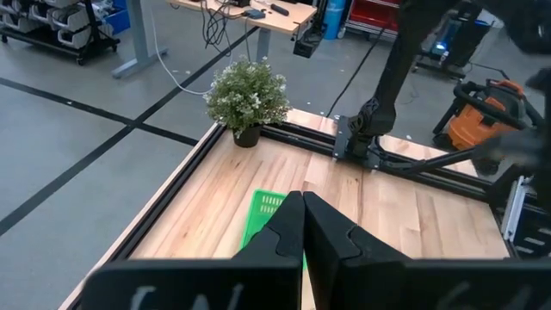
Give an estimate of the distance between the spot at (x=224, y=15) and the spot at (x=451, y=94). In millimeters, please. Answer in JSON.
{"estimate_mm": 3020}
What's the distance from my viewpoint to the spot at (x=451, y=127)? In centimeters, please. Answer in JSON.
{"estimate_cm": 241.3}
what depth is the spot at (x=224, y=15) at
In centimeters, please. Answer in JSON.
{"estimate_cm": 180.2}
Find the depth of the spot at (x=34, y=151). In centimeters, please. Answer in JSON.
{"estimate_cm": 172.0}
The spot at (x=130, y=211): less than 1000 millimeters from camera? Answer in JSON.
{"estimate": false}
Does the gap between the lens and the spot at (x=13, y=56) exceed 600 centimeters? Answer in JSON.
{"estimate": false}
